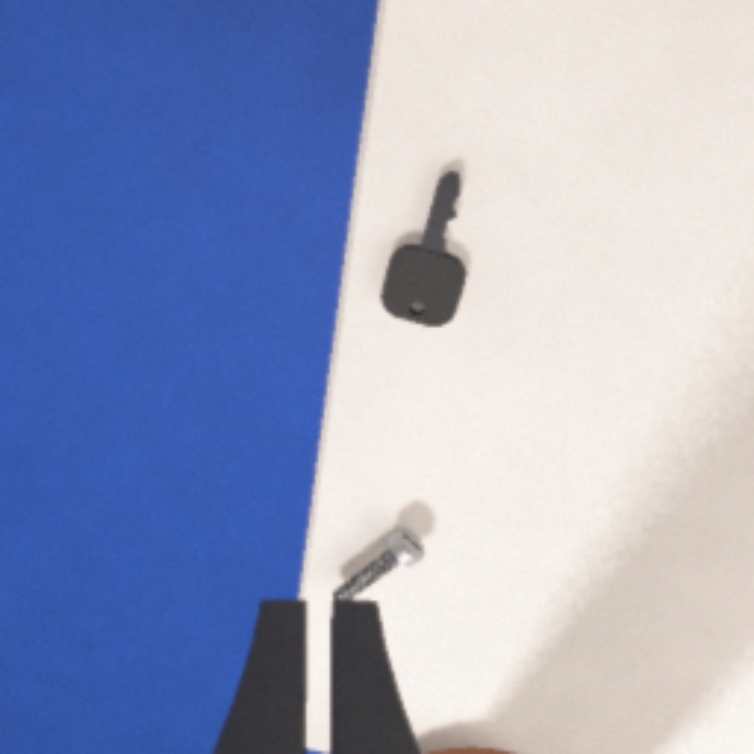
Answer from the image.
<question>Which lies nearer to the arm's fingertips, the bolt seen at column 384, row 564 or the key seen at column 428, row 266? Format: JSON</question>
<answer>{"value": "key"}</answer>
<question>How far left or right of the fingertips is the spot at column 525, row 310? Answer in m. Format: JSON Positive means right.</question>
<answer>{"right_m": 0.054}</answer>
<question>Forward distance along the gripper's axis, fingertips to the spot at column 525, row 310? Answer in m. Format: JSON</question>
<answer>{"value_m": 0.172}</answer>
